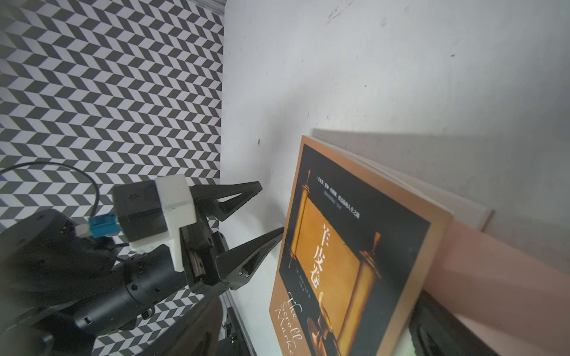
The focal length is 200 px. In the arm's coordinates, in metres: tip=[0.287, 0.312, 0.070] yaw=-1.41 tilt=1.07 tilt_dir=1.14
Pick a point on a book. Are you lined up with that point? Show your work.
Book: at (369, 219)
Spot straight below the gripper: (344, 279)
Error right in the image ≈ 0.019 m
Error up in the image ≈ 0.033 m
Image right, in the arm's axes = (cos(yaw), sin(yaw)) = (cos(-1.41), sin(-1.41)) = (0.160, -0.987)
Image up, in the arm's axes = (-sin(yaw), cos(yaw)) = (0.987, 0.160)
Move = error right * image right + error up * image up = 0.019 * (0.160, -0.987) + 0.033 * (0.987, 0.160) = (0.036, -0.013) m
Goal = tip + move = (0.287, 0.312) + (0.036, -0.013) = (0.323, 0.299) m
Length of the move = sqrt(0.036^2 + (-0.013)^2) = 0.038 m
Lined up (within 0.02 m)? 0.038 >= 0.02, so no
